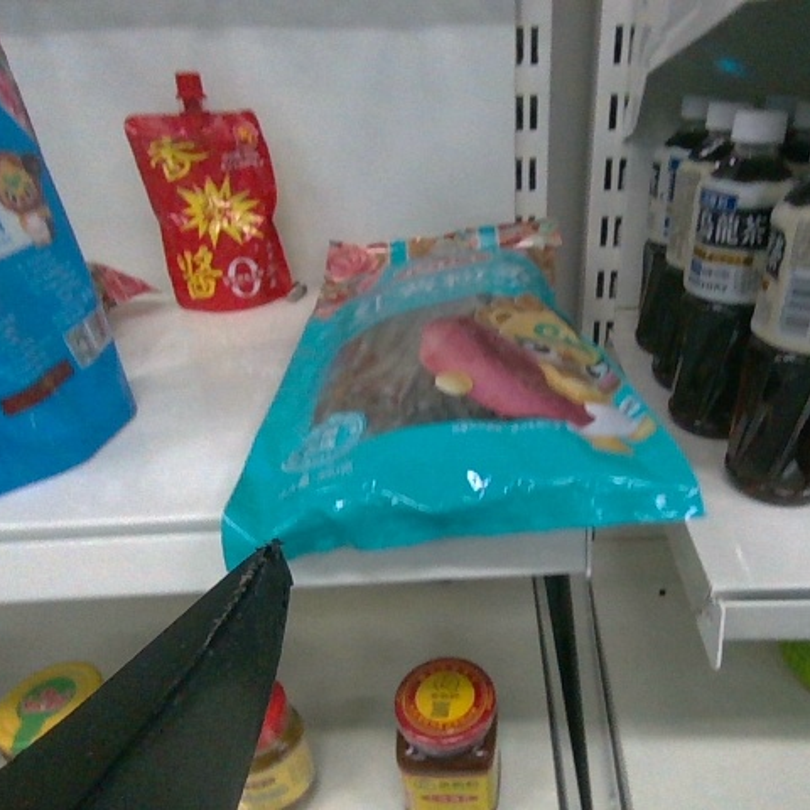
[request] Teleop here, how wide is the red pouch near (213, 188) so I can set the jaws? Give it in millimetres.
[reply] 95 mm
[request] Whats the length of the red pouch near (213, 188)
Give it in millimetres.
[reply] 175 mm
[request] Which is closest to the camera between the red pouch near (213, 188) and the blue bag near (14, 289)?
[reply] the blue bag
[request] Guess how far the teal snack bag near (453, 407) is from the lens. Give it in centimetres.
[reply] 32.0 cm
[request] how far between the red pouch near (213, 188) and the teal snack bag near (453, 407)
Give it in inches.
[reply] 13.0 in
